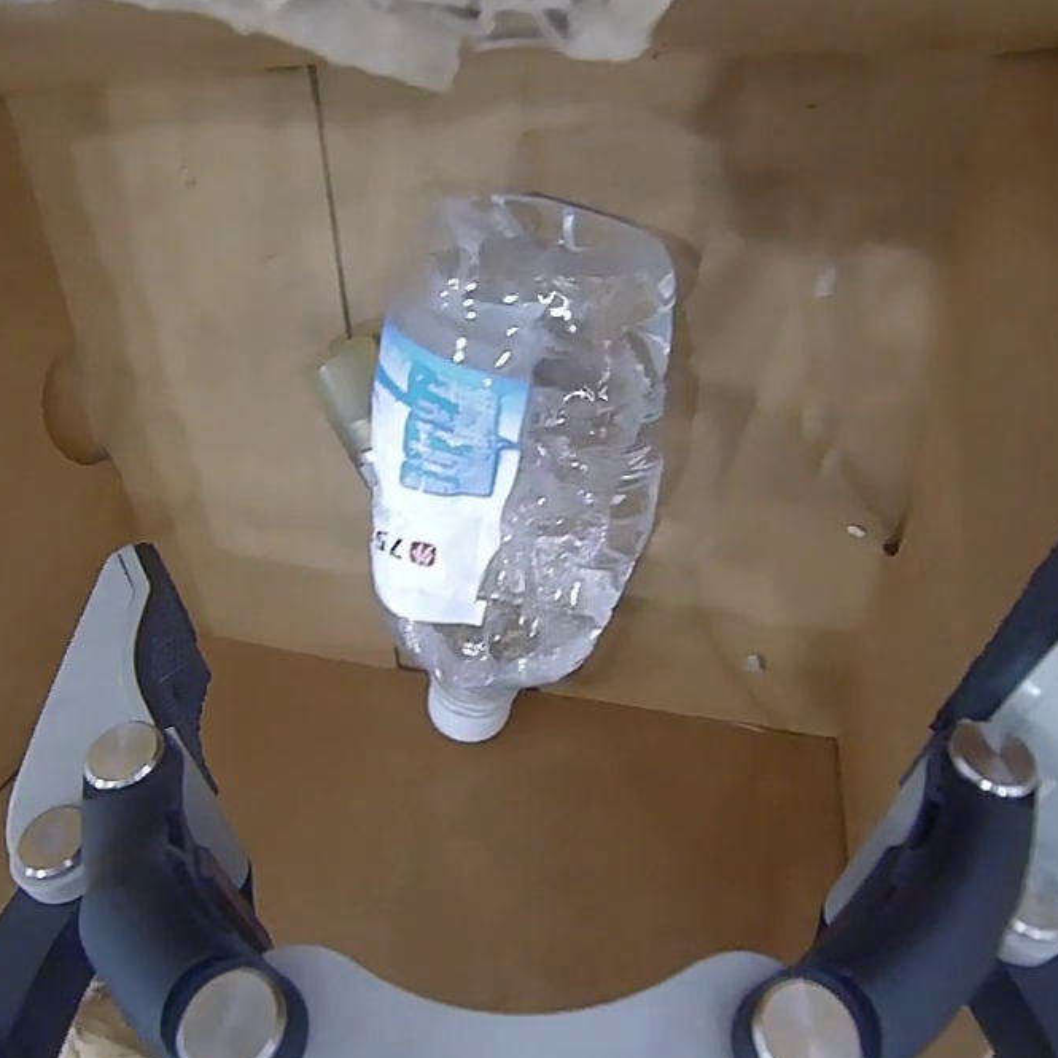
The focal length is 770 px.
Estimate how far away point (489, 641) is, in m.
0.24
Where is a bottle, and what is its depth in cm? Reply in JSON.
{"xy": [525, 342], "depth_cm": 20.0}
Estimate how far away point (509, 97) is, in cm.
20.4
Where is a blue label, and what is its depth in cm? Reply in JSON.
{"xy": [462, 412], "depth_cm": 20.3}
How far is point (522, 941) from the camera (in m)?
0.21
